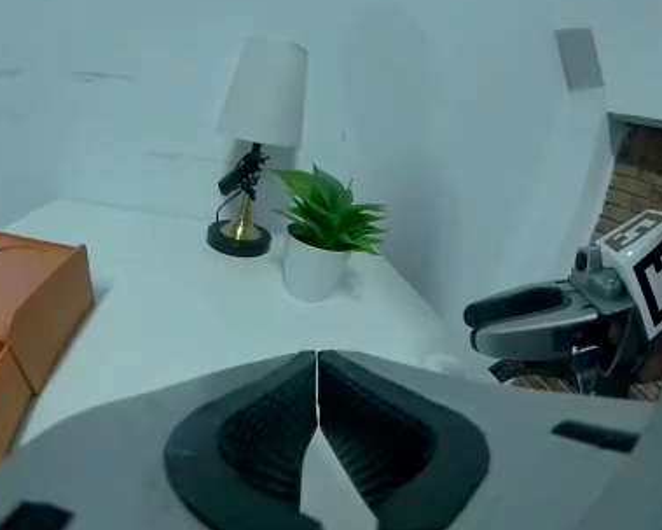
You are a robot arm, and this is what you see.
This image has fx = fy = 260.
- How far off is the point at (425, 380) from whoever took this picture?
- 3.3 inches.
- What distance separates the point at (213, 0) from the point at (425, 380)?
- 26.7 inches.
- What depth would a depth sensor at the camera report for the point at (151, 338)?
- 10.1 inches.
